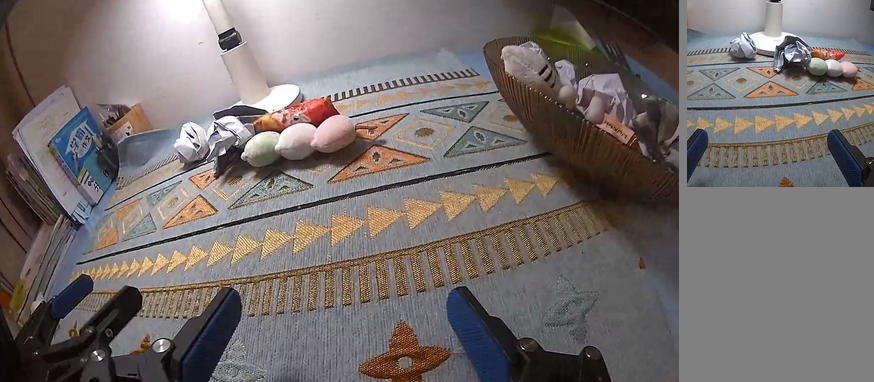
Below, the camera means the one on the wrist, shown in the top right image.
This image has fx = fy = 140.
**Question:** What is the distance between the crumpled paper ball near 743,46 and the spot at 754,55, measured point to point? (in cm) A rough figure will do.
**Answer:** Close to 3 cm.

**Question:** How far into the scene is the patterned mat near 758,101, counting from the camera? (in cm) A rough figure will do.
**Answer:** 21 cm from the camera.

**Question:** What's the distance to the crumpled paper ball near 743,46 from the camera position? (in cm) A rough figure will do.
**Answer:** 27 cm from the camera.

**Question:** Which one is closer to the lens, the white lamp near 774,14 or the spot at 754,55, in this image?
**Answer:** It looks like the spot at 754,55 is nearer.

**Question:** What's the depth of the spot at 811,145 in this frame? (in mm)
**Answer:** It's roughly 161 mm from the lens.

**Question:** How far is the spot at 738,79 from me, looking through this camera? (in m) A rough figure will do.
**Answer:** About 0.25 m from the camera.

